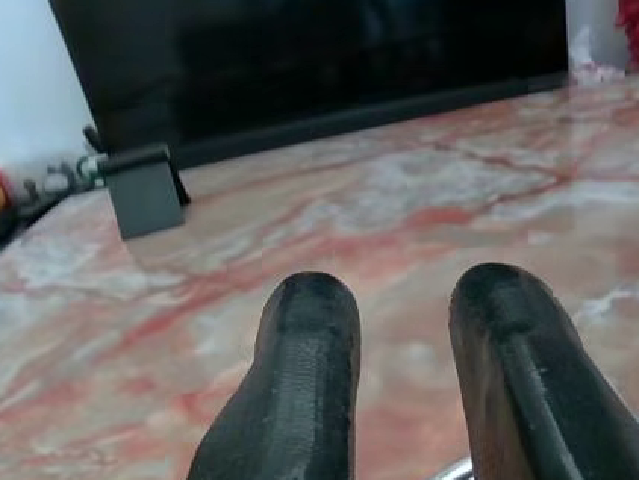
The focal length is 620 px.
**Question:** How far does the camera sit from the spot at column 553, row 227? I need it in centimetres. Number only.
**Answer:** 42.2

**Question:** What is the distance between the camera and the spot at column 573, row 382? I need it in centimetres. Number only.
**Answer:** 6.8

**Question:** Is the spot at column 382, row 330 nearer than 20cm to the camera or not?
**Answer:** No.

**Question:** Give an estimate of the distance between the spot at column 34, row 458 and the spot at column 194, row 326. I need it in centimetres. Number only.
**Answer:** 12.6

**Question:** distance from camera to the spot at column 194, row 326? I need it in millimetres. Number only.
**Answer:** 414

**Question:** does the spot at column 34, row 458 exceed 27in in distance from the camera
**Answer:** No.

